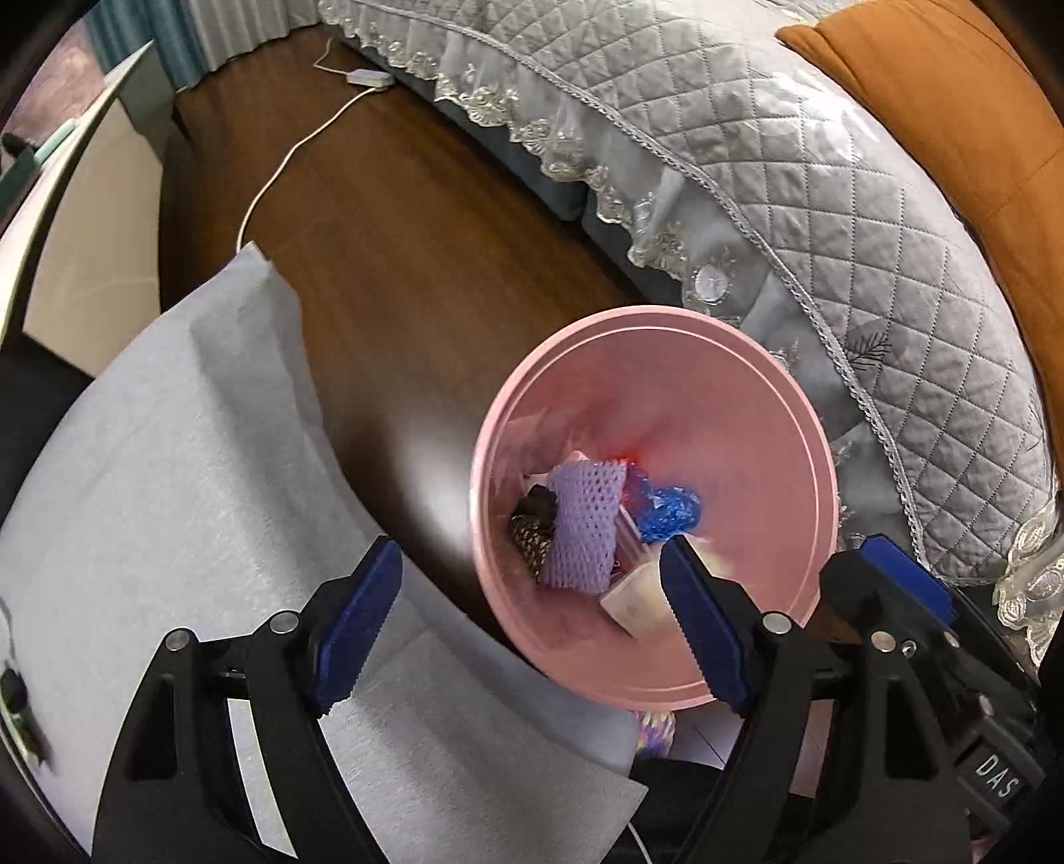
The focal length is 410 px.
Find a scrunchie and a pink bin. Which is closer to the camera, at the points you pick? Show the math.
Scrunchie: at (532, 522), depth ≈ 39.3 cm
Pink bin: at (765, 399), depth ≈ 26.7 cm
Compare the depths: 26.7 < 39.3
Answer: pink bin
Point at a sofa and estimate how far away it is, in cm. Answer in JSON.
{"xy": [831, 199], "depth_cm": 19.5}
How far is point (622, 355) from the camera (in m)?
0.28
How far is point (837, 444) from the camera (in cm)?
31.1
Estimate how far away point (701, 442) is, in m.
0.35
